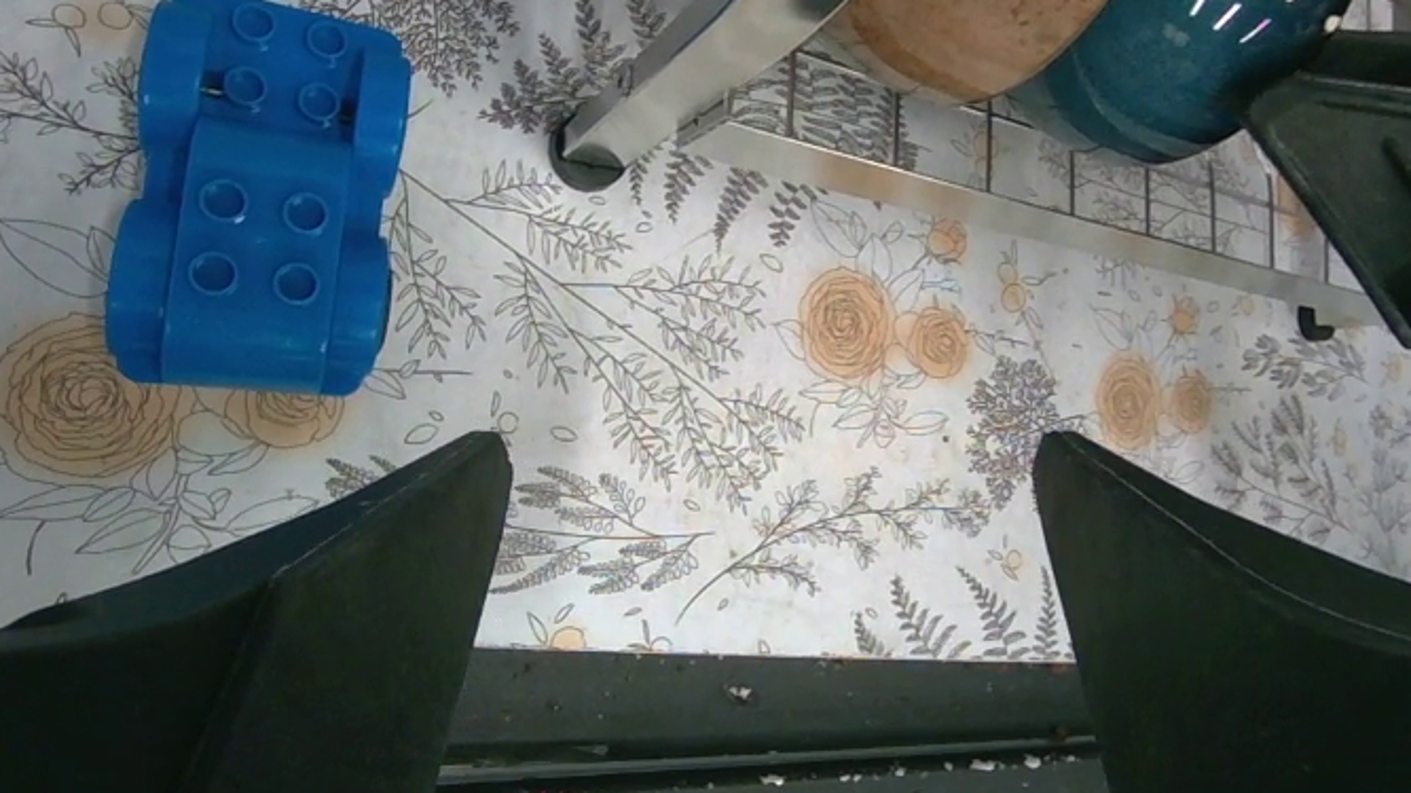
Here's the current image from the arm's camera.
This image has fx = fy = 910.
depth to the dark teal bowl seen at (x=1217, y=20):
225 mm
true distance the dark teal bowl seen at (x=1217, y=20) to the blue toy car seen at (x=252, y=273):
235 mm
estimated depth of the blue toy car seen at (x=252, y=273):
198 mm
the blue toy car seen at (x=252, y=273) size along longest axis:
93 mm
